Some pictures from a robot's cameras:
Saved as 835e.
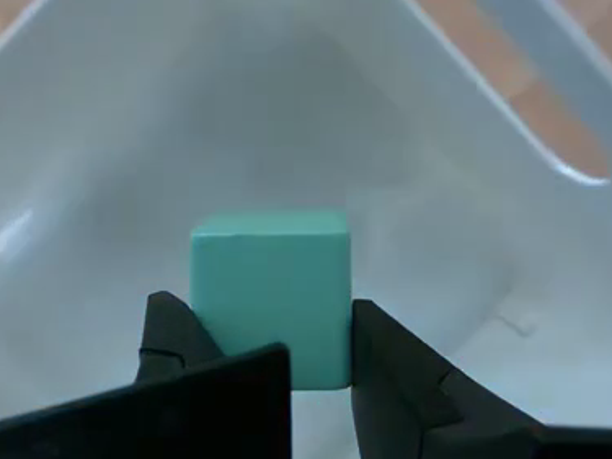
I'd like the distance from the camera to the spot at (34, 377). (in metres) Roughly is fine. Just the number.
0.16

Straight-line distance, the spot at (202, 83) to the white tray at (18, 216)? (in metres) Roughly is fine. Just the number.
0.07

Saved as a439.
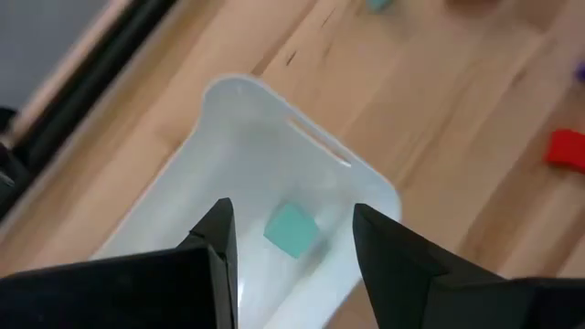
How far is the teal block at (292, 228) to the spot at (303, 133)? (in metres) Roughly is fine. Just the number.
0.08

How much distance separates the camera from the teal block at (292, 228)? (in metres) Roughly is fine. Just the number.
0.23

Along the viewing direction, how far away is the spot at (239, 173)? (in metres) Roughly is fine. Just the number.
0.25

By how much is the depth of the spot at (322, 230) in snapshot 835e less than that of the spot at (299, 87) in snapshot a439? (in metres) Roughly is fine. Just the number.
0.16

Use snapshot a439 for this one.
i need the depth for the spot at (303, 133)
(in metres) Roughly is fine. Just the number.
0.25

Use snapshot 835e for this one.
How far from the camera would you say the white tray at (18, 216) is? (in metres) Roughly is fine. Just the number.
0.15

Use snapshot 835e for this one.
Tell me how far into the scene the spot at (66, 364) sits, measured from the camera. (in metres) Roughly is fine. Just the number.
0.16

